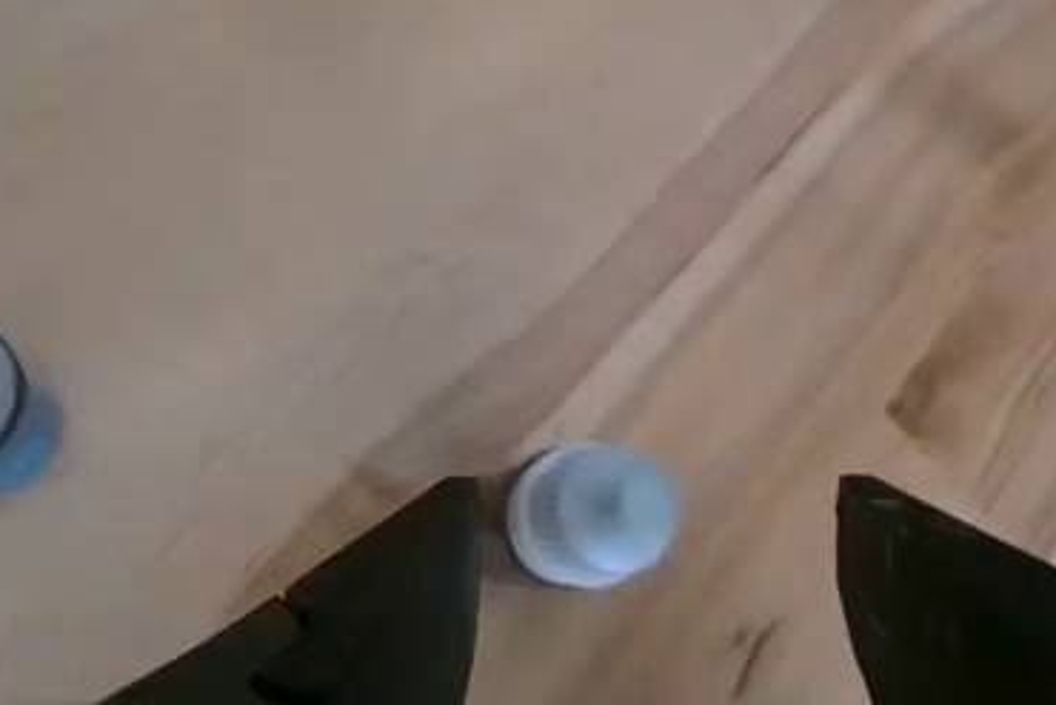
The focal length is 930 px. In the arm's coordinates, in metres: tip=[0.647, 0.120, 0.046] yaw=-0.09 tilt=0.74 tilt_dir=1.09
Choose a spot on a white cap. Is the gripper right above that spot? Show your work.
White cap: at (595, 503)
Where the gripper would land: (669, 510)
Offset right in the picture ≈ -0.010 m
Offset up in the picture ≈ 0.000 m
Picture right, in the arm's axes = (cos(yaw), sin(yaw)) = (cos(-0.09), sin(-0.09)) = (0.996, -0.090)
Picture up, in the arm's axes = (-sin(yaw), cos(yaw)) = (0.090, 0.996)
Move = offset right × picture right + offset up × picture up = -0.010 × (0.996, -0.090) + 0.000 × (0.090, 0.996) = (-0.010, 0.001) m
Goal = tip + move = (0.647, 0.120) + (-0.010, 0.001) = (0.637, 0.121) m
Distance to move = √((-0.010)² + 0.001²) = 0.010 m
Lined up (within 0.02 m)? 0.010 < 0.02, so yes
